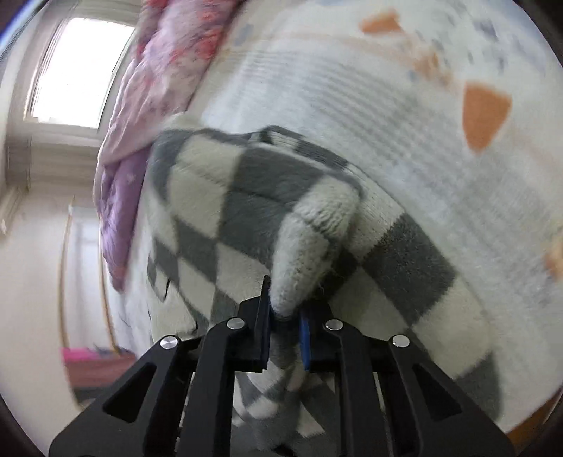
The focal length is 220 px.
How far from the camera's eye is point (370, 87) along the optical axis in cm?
14.0

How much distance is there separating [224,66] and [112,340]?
1.95 meters

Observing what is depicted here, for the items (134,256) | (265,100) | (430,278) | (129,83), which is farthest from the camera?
(134,256)

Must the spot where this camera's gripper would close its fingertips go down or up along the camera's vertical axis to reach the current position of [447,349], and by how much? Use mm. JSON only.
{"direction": "down", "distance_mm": 40}

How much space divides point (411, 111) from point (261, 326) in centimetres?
16.8

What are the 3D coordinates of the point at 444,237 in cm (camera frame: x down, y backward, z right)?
(0.6, -11.2, 10.8)

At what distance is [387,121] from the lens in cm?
13.4

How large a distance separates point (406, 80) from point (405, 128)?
0.151ft

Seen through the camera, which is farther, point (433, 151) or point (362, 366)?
point (433, 151)

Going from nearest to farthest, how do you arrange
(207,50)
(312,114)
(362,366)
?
(362,366) < (312,114) < (207,50)

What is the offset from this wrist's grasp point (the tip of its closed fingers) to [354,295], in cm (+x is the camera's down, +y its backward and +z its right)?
(0.7, 0.0, 4.7)

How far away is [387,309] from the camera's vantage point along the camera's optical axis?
119mm

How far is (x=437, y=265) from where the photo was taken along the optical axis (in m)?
0.10

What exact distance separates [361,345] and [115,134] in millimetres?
795

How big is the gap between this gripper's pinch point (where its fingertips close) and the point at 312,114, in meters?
0.16

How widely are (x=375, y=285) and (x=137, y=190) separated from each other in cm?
75.2

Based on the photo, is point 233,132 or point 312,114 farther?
point 233,132

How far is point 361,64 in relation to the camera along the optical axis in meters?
0.14

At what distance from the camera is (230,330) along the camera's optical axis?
7.3 cm

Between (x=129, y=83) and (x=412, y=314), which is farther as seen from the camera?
(x=129, y=83)

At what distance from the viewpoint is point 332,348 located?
0.07 m

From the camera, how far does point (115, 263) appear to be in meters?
0.75

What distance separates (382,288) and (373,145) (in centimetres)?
10.4

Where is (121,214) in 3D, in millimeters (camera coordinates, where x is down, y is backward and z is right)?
(-53, -635, -582)

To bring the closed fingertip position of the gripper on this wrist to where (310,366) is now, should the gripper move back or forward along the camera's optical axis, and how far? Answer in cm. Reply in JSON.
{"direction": "back", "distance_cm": 6.7}

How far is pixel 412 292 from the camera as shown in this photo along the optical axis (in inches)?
4.32

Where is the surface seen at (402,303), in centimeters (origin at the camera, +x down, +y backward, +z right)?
(4.6, -11.3, 7.6)
